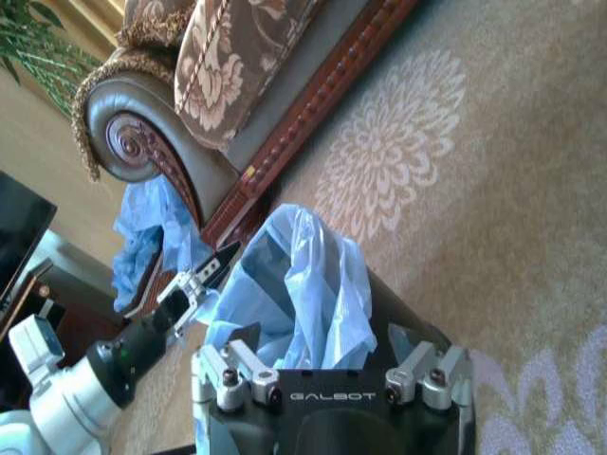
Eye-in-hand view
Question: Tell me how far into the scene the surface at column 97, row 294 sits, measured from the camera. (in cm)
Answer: Approx. 215.0 cm

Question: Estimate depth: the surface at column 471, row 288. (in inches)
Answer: Approx. 17.7 in

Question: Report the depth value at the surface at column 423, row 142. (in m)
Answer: Approx. 0.652 m

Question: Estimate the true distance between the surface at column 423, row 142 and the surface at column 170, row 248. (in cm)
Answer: Approx. 112.4 cm

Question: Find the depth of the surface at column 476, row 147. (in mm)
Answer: Approx. 540 mm

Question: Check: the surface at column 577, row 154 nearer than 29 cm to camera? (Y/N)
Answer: N

